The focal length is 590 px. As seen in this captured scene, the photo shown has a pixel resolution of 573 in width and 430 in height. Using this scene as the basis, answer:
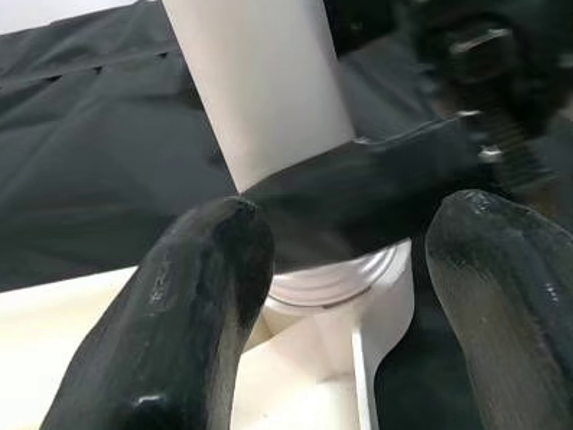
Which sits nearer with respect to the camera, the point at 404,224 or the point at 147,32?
the point at 404,224

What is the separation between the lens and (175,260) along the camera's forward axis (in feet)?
0.244

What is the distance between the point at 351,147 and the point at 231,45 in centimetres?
3.5

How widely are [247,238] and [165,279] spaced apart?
0.035m

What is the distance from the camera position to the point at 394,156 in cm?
12.0

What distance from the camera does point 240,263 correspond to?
0.309 ft

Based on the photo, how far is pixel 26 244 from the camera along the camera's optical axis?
0.286 metres

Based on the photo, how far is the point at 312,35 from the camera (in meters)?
0.132

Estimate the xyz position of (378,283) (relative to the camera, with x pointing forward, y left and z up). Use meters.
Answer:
(0.173, -0.027, -0.020)

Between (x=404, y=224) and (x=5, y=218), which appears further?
(x=5, y=218)

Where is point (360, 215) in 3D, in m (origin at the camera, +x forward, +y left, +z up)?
(0.119, -0.015, 0.000)

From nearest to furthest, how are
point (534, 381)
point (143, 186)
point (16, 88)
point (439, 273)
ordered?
point (534, 381) < point (439, 273) < point (143, 186) < point (16, 88)

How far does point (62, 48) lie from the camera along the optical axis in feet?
1.562

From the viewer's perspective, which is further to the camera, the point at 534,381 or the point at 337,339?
the point at 337,339

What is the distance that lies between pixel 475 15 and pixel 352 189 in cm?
5.2

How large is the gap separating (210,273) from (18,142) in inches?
13.45

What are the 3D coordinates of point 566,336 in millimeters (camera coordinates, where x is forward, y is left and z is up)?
(61, -29, -13)

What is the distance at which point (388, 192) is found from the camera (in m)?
0.119

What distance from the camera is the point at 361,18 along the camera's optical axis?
15.4 centimetres

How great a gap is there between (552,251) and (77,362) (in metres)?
0.057

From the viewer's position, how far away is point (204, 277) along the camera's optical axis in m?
0.073

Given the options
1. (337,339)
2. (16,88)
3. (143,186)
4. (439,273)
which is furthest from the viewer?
(16,88)

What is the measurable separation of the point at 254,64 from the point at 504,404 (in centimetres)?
8.7
